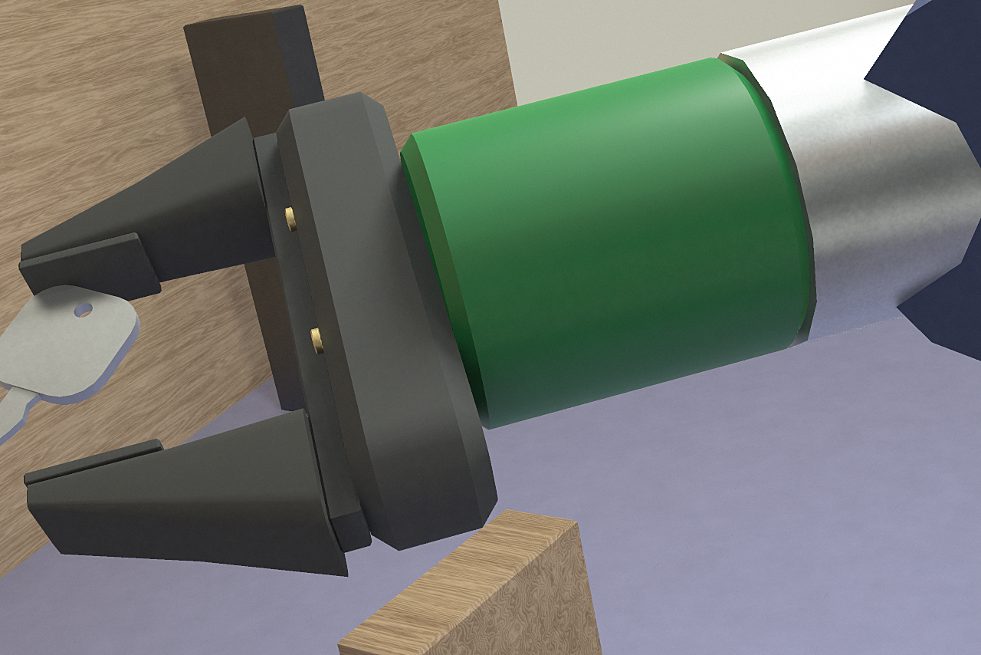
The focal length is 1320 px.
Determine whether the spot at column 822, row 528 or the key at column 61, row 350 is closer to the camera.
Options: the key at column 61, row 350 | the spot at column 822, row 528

the key at column 61, row 350

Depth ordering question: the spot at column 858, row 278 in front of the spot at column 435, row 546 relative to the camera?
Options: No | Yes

Yes

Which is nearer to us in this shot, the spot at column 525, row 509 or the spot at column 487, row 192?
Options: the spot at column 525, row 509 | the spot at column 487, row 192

the spot at column 487, row 192

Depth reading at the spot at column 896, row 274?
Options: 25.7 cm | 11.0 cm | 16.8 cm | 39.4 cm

25.7 cm

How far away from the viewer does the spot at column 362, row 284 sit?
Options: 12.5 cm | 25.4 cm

25.4 cm

